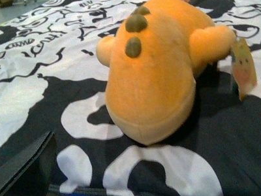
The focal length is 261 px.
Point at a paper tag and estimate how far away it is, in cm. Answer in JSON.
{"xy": [243, 64], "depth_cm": 32.9}
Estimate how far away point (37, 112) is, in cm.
37.6
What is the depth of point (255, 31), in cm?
54.0
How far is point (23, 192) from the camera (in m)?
0.078
